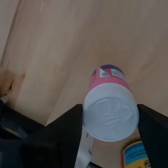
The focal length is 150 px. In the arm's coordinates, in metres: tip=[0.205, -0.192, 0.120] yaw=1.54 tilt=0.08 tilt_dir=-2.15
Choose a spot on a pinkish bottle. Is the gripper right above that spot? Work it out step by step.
Pinkish bottle: pixel (110, 112)
Spot straight below the gripper: (111, 111)
Offset right in the image ≈ -0.001 m
Offset up in the image ≈ 0.007 m
Image right, in the arm's axes = (cos(yaw), sin(yaw)) = (cos(1.54), sin(1.54)) = (0.031, 1.000)
Image up, in the arm's axes = (-sin(yaw), cos(yaw)) = (-1.000, 0.031)
Move = offset right × image right + offset up × image up = -0.001 × (0.031, 1.000) + 0.007 × (-1.000, 0.031) = (-0.007, -0.001) m
New position = tip + move = (0.205, -0.192) + (-0.007, -0.001) = (0.198, -0.193) m
Distance to move = √((-0.007)² + (-0.001)²) = 0.007 m
Lined up (within 0.02 m)? 0.007 < 0.02, so yes
